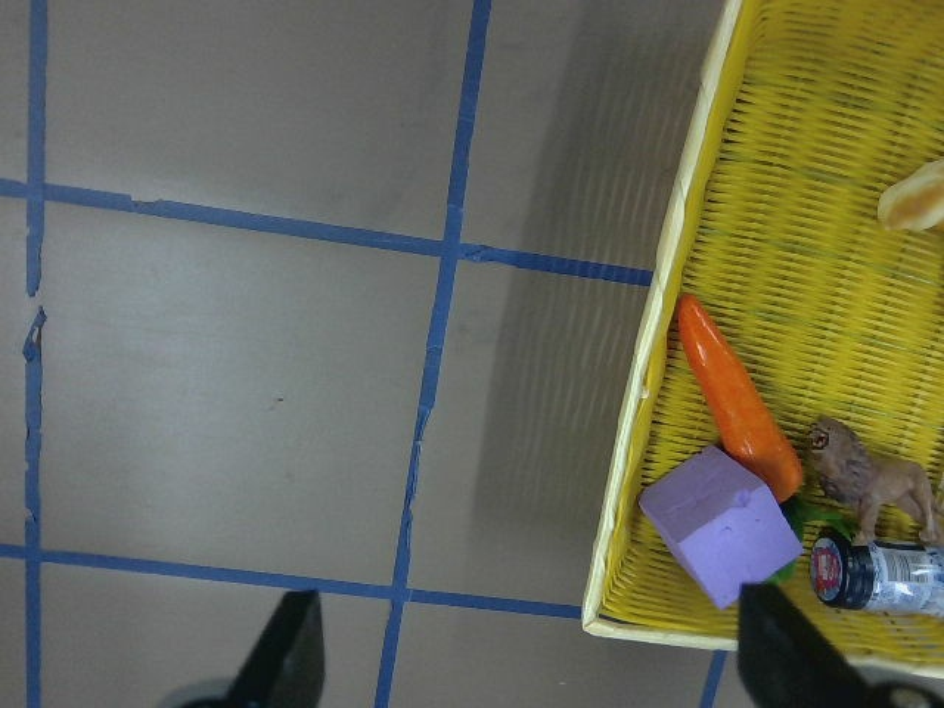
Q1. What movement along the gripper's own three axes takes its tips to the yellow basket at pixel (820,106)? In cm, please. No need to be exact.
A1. 19cm to the right / 18cm up / 26cm forward

